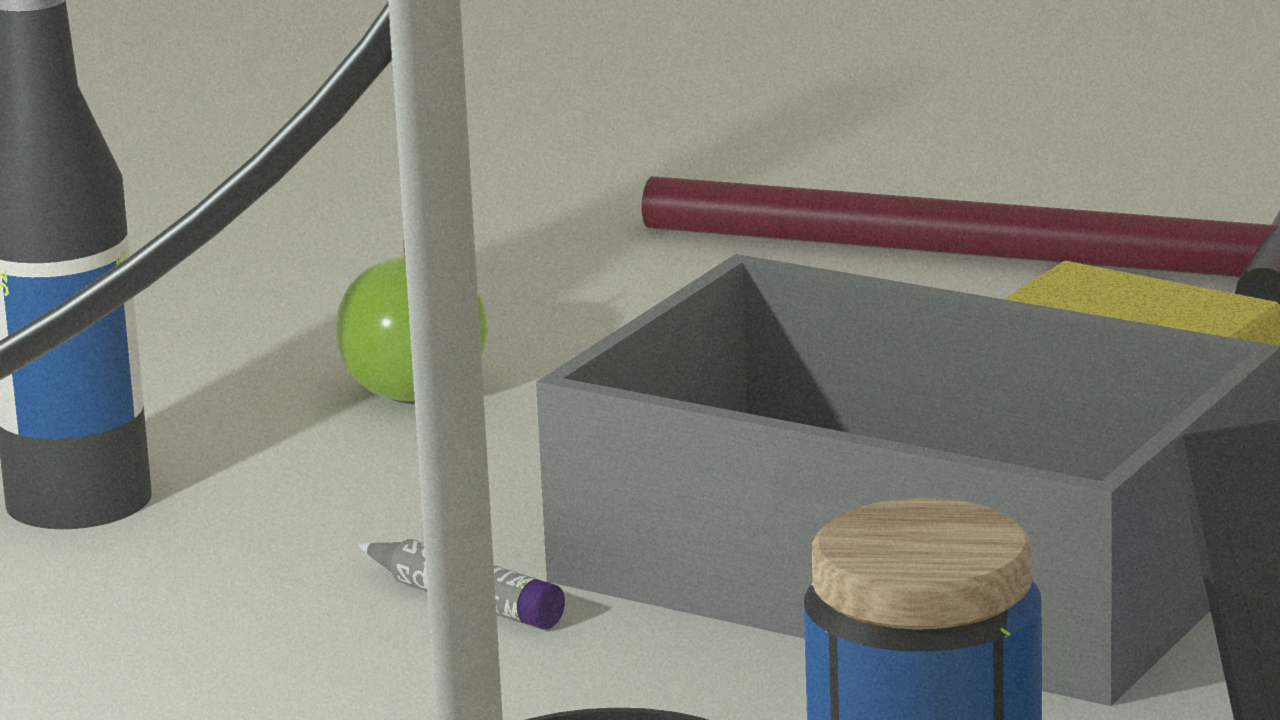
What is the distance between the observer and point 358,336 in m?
1.734

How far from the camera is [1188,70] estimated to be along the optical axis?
214.3cm

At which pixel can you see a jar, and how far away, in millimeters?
(923,615), 1211 millimeters

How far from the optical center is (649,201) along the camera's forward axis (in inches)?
76.14

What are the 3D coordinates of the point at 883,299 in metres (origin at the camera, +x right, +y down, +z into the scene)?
(0.098, -0.024, 1.634)

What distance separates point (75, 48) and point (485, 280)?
0.457m

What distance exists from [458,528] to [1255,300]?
88.6 cm

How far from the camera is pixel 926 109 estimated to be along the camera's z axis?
2.101m

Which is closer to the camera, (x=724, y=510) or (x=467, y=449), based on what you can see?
(x=467, y=449)

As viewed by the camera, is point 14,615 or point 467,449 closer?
point 467,449

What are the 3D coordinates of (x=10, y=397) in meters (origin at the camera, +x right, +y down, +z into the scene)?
(-0.253, 0.015, 1.636)

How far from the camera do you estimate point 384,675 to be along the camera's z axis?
1.514 m

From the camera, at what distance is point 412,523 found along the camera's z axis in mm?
1641

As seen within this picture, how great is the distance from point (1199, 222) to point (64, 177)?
1.785 ft

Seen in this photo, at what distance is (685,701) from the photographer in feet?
4.868

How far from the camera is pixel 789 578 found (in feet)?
4.994

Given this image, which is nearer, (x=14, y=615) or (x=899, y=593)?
(x=899, y=593)

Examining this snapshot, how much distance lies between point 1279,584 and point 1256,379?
0.926 ft
